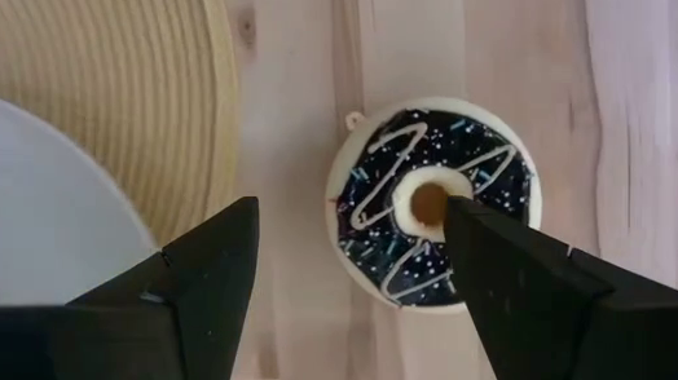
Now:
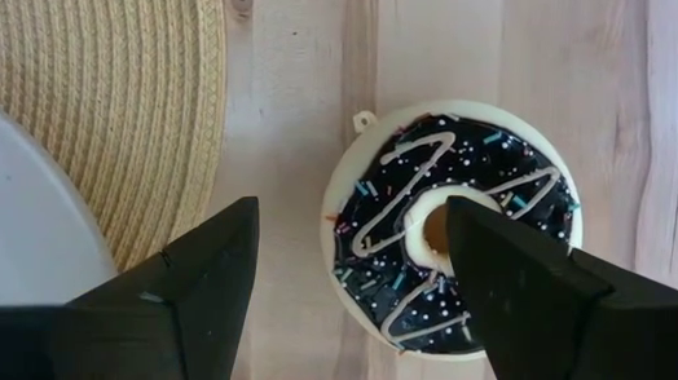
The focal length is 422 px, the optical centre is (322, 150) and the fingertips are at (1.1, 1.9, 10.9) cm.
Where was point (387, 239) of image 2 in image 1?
[379, 213]
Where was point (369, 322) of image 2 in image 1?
[370, 284]
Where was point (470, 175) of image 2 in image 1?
[442, 156]
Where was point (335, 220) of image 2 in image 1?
[336, 201]
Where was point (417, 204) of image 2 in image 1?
[401, 183]
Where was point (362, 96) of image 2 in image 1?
[352, 99]
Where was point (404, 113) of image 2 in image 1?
[386, 110]
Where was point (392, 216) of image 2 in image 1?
[382, 194]
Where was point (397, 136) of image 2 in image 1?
[381, 129]
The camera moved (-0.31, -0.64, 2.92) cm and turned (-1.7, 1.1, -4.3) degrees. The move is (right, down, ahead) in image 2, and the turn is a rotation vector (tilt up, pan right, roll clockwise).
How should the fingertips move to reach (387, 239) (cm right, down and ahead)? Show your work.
Same point in image 1: (379, 213)
Lens distortion: small
With the camera's turn undone = (379, 213) rotated by (1.7, -1.1, 4.3) degrees = (366, 204)
Shift in y = 204 − 239 = -35 px
Pixels from centre = 204 − 150 = 54 px
Depth = (focal length × move down − pixels from centre × move ahead) ÷ shift = (422 × (-0.64) − 54 × 2.92) ÷ (-35) = (-270.08 − 157.68) ÷ (-35) = -427.76 ÷ (-35) = 12.2 cm
Right of the camera = (x − centre x) × depth ÷ focal length = (387 − 322) × 12.2 ÷ 422 = 1.9 cm
Down from the camera = (y − centre y) × depth ÷ focal length = (239 − 150) × 12.2 ÷ 422 = 2.6 cm
From the fingertips = (right, down, depth) − fingertips = (1.9, 2.6, 12.2) − (1.1, 1.9, 10.9) = (0.8, 0.7, 1.3) cm
Would the fingertips close on that exact spot? maybe
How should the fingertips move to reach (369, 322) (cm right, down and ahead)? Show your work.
Same point in image 1: (370, 284)
Lens distortion: small
With the camera's turn undone = (370, 284) rotated by (1.7, -1.1, 4.3) degrees = (352, 273)
Shift in y = 273 − 322 = -49 px
Pixels from centre = 273 − 150 = 123 px
Depth = (focal length × move down − pixels from centre × move ahead) ÷ shift = (422 × (-0.64) − 123 × 2.92) ÷ (-49) = (-270.08 − 359.16) ÷ (-49) = -629.24 ÷ (-49) = 12.8 cm
Right of the camera = (x − centre x) × depth ÷ focal length = (369 − 322) × 12.8 ÷ 422 = 1.4 cm
Down from the camera = (y − centre y) × depth ÷ focal length = (322 − 150) × 12.8 ÷ 422 = 5.2 cm
From the fingertips = (right, down, depth) − fingertips = (1.4, 5.2, 12.8) − (1.1, 1.9, 10.9) = (0.3, 3.3, 1.9) cm
Would the fingertips close on that exact spot? no
